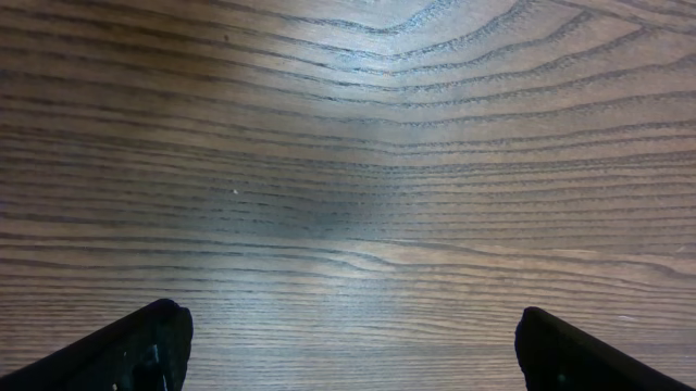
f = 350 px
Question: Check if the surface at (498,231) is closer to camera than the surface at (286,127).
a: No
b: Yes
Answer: a

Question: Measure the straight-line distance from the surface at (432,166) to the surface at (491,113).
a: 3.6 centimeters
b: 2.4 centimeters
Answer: a

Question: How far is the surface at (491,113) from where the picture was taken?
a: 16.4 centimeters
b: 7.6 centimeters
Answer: a

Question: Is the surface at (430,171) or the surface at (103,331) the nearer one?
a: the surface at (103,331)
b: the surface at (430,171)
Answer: a

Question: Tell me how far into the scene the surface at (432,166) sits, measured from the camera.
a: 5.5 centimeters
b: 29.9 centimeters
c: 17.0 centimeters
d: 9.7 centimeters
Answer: c

